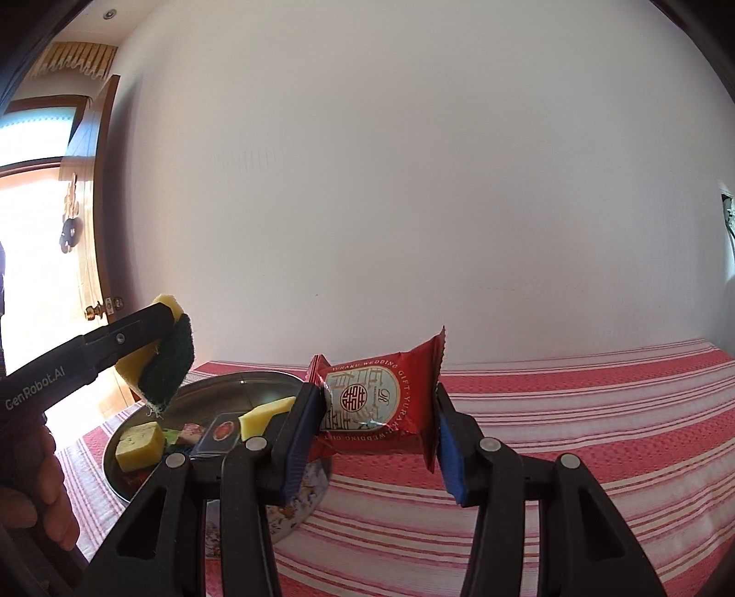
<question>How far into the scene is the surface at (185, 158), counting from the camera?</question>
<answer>508 millimeters</answer>
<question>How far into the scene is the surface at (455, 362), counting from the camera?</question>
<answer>431 millimeters</answer>
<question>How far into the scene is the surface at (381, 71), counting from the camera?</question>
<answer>326 millimeters</answer>
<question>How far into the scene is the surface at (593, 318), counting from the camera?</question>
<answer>338 millimeters</answer>
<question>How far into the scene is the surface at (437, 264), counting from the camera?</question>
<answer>399 millimeters</answer>
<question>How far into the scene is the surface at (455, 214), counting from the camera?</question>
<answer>370 millimeters</answer>
